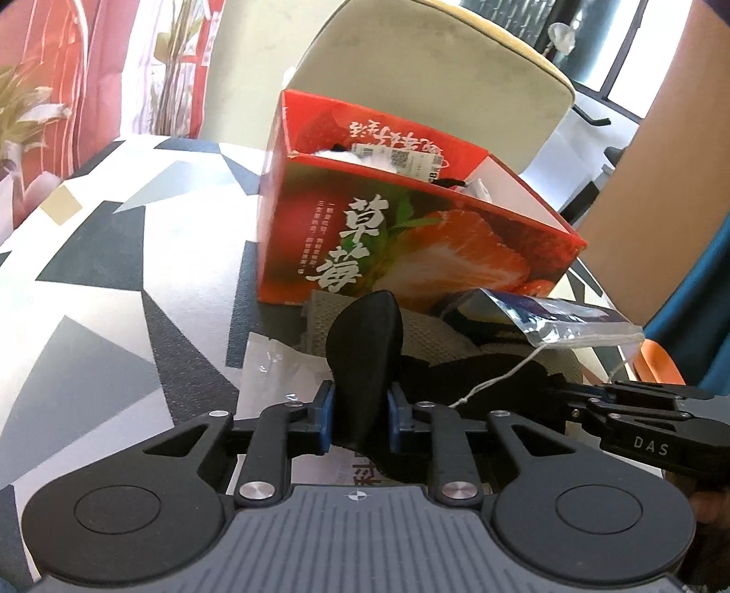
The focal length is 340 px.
[request] Camera distance of the point at column 547, row 476?
[reply] 5.8 centimetres
[request] Seen from the camera, which is farther off, the point at column 537, row 51 or the point at column 590, row 221?
[reply] the point at column 537, row 51
[request] More than 40 centimetres between the camera and the point at column 150, row 319? Return a boolean.
[reply] false
[request] Farther one, the point at column 433, row 188 or the point at column 372, row 340?
[reply] the point at column 433, row 188
